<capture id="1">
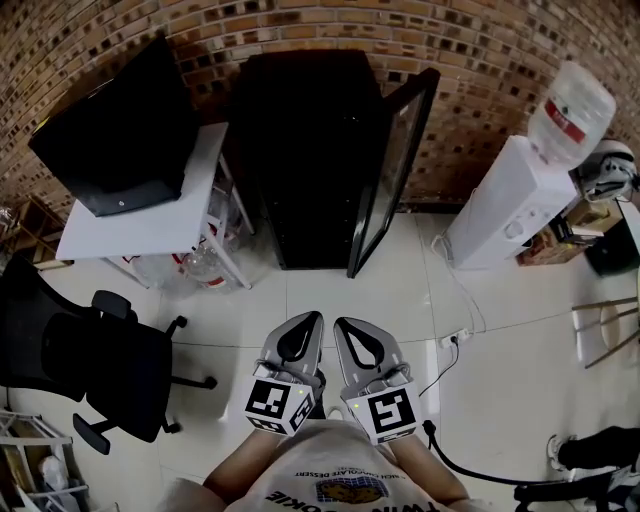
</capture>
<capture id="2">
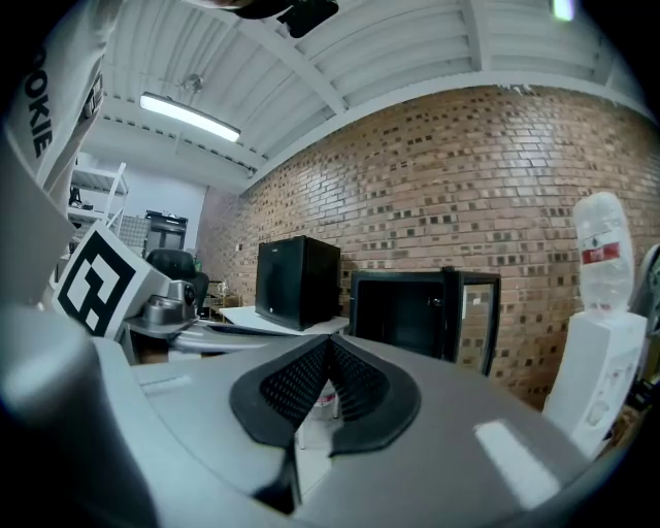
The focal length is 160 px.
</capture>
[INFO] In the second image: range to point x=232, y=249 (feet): 8
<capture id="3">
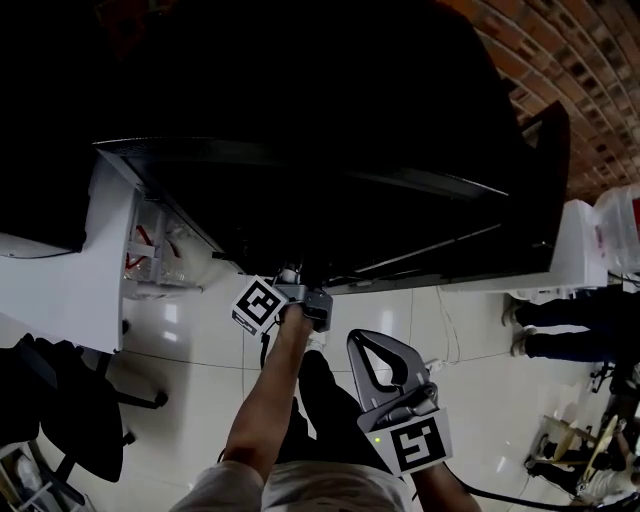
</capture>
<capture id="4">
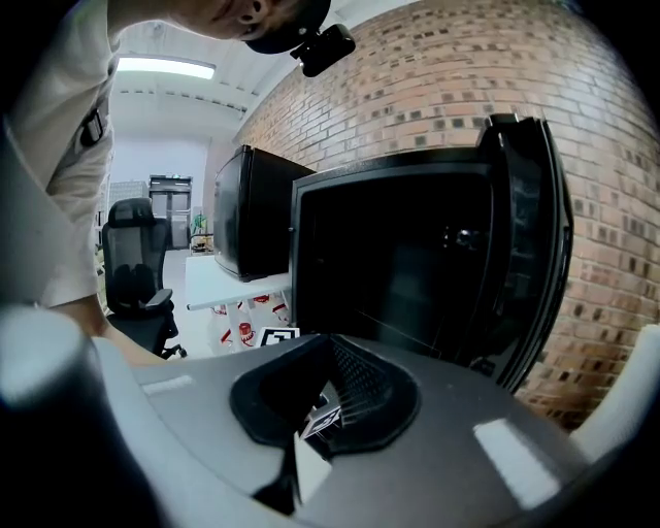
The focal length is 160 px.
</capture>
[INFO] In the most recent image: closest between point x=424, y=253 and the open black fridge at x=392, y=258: point x=424, y=253
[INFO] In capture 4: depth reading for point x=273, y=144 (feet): 3
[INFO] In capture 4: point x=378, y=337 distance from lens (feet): 2
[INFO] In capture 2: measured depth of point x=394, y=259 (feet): 3
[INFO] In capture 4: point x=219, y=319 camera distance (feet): 2
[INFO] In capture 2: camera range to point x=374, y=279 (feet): 2
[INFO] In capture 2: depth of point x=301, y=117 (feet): 5
